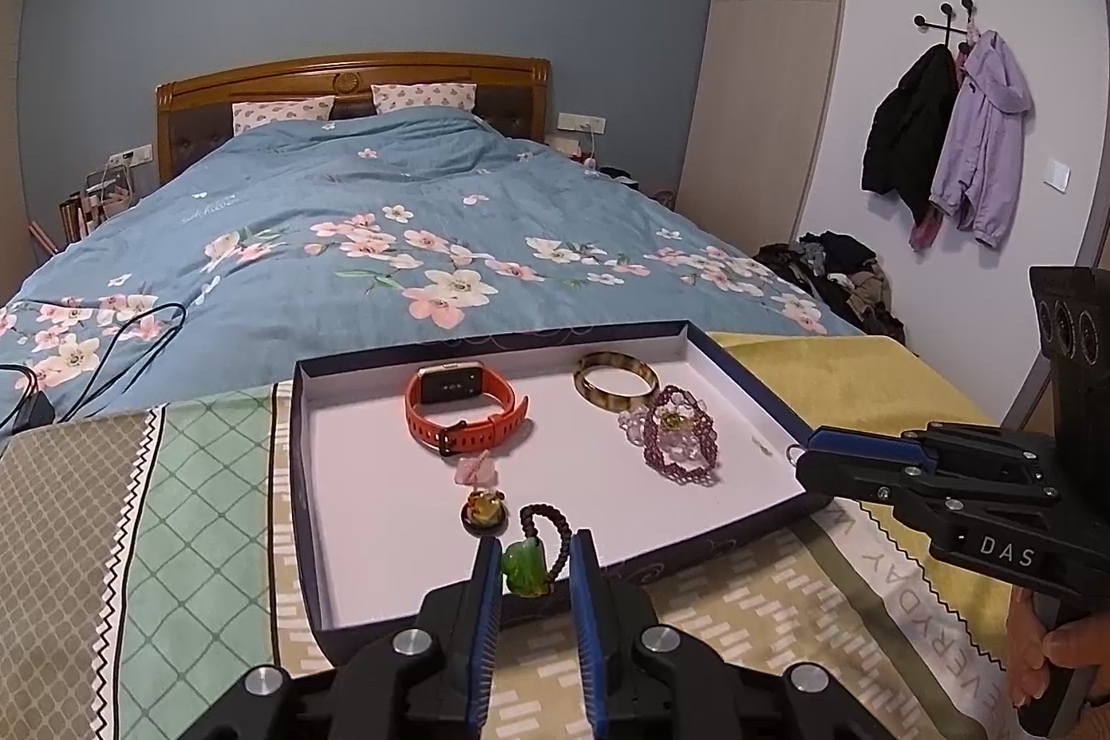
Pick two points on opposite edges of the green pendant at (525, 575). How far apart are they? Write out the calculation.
Actual span ≈ 1.4 cm
Edges: (519, 541), (530, 596)
Span in pixels = sqrt((530 - 519)^2 + (596 - 541)^2) = 56 px
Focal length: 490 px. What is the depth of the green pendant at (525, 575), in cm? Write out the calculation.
Depth = focal length * actual span / span in pixels = 490 * 1.4 / 56 = 12.2 cm
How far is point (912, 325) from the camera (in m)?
1.337
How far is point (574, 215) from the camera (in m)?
1.072
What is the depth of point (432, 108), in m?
1.635
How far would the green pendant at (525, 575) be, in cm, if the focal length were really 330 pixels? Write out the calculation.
Depth = focal length * actual span / span in pixels = 330 * 1.4 / 56 = 8.2 cm
